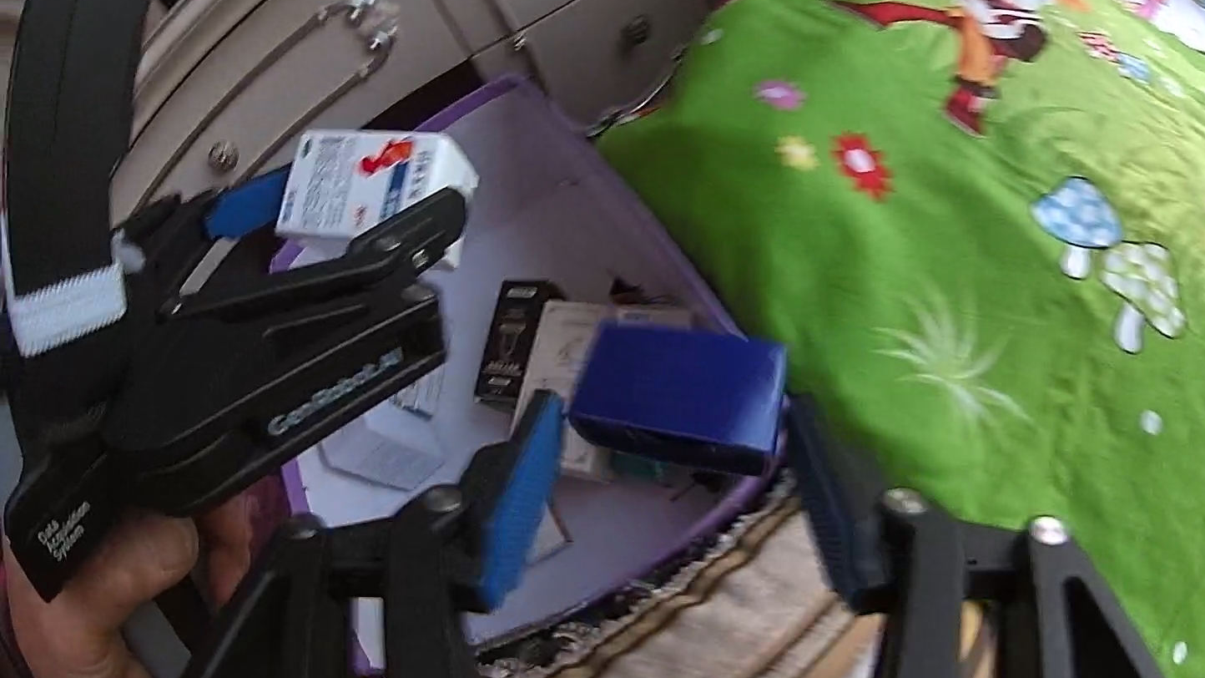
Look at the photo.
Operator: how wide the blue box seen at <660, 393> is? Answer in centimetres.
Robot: 3.1 cm
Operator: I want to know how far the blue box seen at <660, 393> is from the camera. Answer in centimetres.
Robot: 10.8 cm
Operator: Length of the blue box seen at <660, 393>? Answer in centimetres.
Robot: 4.5 cm
